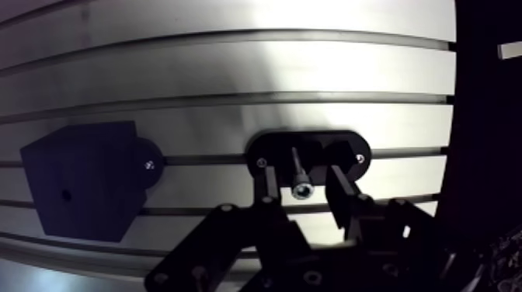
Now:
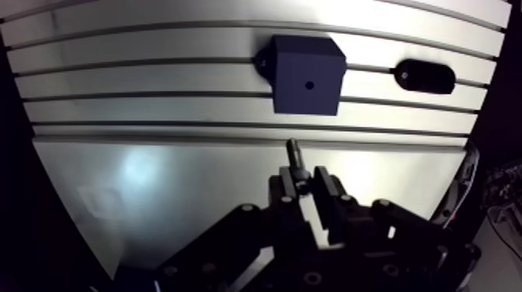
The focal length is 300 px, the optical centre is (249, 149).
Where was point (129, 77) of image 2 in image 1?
out of view
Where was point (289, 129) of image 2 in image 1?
[122, 255]
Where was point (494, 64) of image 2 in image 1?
[448, 109]
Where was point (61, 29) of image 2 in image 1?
out of view
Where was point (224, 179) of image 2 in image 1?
out of view
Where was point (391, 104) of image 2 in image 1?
hidden
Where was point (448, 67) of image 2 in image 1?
[354, 134]
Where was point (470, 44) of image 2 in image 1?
[392, 84]
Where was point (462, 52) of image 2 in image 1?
[382, 102]
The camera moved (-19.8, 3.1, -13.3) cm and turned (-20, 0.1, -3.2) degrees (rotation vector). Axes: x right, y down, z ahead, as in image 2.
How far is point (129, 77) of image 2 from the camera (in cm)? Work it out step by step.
Same point in image 1: out of view, so can't triangulate
Depth by eye: about 38.8 cm
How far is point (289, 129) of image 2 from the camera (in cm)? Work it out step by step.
Same point in image 1: (122, 255)
Lens distortion: too large to triangulate
Depth by eye: about 43.7 cm
